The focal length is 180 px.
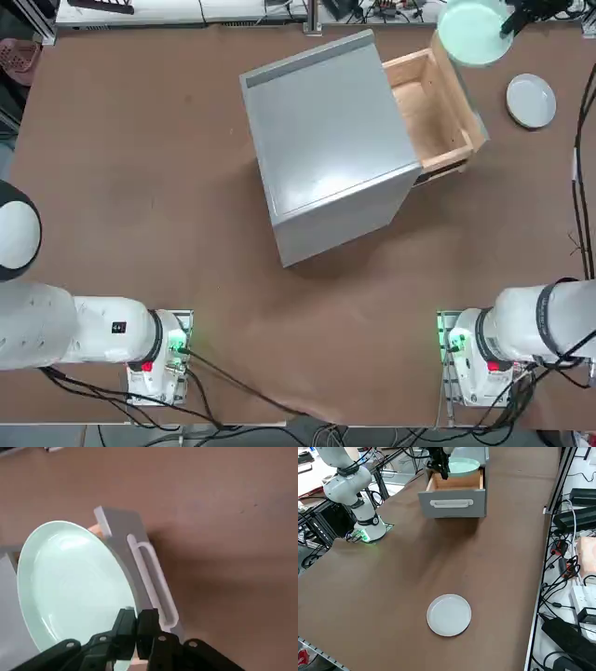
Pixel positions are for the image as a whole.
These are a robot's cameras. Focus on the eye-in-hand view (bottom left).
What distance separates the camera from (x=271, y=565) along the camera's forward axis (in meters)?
0.475

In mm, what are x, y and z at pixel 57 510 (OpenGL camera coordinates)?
(-359, 191, -710)

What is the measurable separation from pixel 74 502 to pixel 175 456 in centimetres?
39.5

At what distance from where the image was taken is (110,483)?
605 mm

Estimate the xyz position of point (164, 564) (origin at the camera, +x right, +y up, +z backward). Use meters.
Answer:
(0.052, -0.018, -0.586)

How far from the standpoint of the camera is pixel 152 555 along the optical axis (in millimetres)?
322

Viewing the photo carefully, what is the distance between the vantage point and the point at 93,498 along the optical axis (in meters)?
0.641

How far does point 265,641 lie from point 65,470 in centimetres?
86.7

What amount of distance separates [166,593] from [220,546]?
27.3 centimetres

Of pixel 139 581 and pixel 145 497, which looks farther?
pixel 145 497

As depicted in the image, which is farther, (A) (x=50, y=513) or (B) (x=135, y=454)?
(A) (x=50, y=513)

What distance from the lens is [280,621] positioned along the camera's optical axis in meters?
0.490

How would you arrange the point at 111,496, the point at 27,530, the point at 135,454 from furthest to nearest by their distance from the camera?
the point at 27,530 → the point at 111,496 → the point at 135,454

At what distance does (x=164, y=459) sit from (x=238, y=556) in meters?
0.351

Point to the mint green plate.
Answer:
(69, 587)

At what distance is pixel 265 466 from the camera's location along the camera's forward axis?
1.453 ft

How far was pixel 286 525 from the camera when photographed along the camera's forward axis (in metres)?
0.448

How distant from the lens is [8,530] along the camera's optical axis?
0.840 metres
